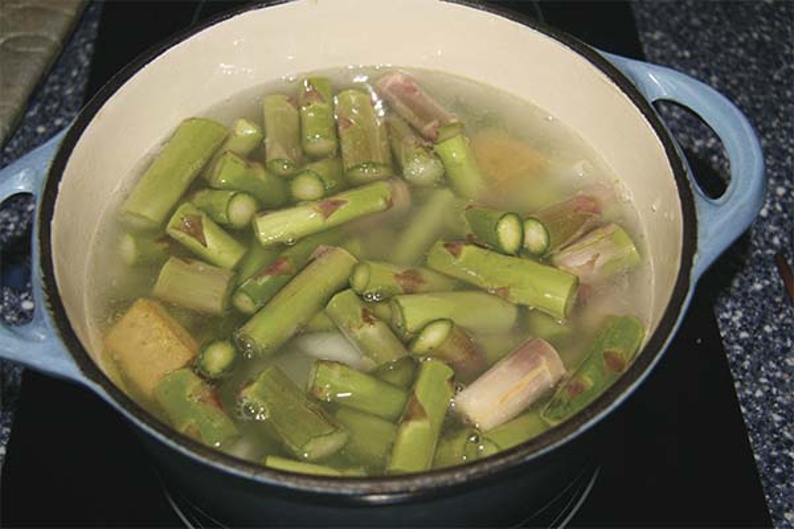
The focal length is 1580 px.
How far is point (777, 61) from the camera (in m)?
0.798
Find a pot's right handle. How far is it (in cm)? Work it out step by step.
Position in the image: (737, 150)
Opposite edges: (674, 70), (743, 232)
Size in the image = sqrt((743 - 674)^2 + (232 - 70)^2) = 176 px
True size: about 5.9 cm
Depth = focal length * true size / size in the image = 1580 * 5.9 / 176 = 53.0 cm
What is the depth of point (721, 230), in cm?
51.8
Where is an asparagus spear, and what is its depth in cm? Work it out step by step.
Position in the image: (323, 213)
Opposite edges: (256, 234), (400, 184)
Size in the image = sqrt((400 - 256)^2 + (234 - 184)^2) = 152 px
True size: about 5.7 cm
Depth = focal length * true size / size in the image = 1580 * 5.7 / 152 = 59.2 cm
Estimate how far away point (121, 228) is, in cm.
60.2
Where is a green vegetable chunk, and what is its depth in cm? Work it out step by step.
Position in the image: (597, 368)
Opposite edges: (549, 423), (638, 320)
Size in the image = sqrt((638 - 549)^2 + (423 - 320)^2) = 136 px
True size: about 4.7 cm
Depth = focal length * true size / size in the image = 1580 * 4.7 / 136 = 54.6 cm
